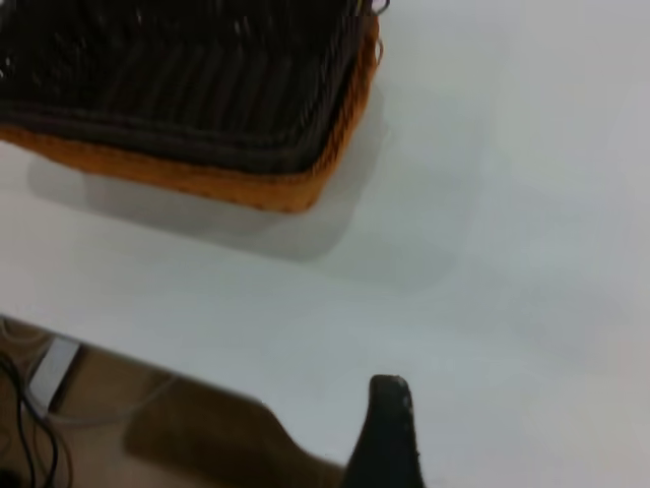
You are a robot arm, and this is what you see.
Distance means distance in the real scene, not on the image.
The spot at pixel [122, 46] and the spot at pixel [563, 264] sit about forty-five centimetres from each other.
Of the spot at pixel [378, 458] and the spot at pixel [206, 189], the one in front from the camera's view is the spot at pixel [378, 458].
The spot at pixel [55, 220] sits fifty-four centimetres from the camera.
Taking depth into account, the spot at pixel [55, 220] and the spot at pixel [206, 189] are fifteen centimetres apart.
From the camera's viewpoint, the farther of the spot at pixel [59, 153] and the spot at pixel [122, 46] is the spot at pixel [122, 46].
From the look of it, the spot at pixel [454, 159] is fifty-three centimetres from the camera.
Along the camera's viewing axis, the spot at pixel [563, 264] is forty-eight centimetres out.
